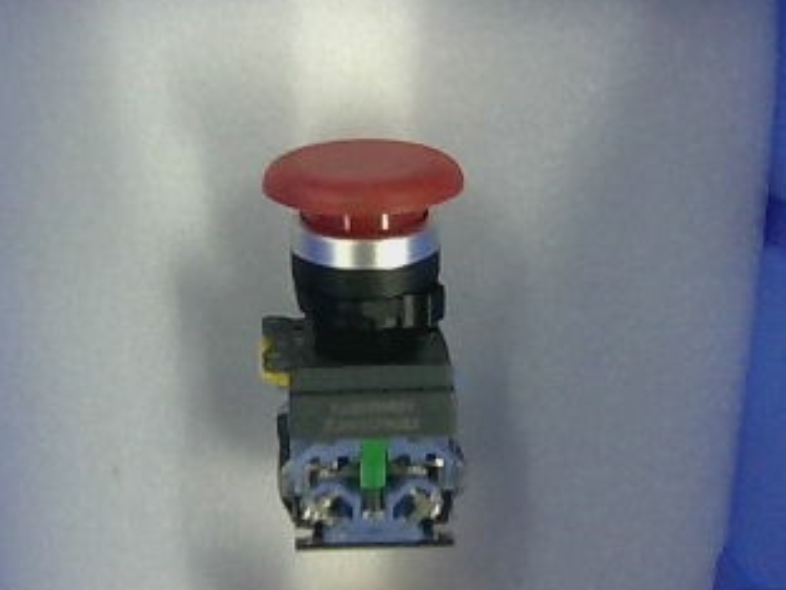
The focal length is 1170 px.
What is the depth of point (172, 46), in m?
0.24
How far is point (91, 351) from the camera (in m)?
0.26
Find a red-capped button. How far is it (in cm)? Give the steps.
Position in the image: (369, 185)
Edges: (263, 187), (459, 187)
Apparent size = 459 - 263 = 196 px
Physical size ~ 3.7 cm
Distance = focal length * physical size / apparent size = 1170 * 3.7 / 196 = 22.1 cm
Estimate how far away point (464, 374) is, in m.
0.26
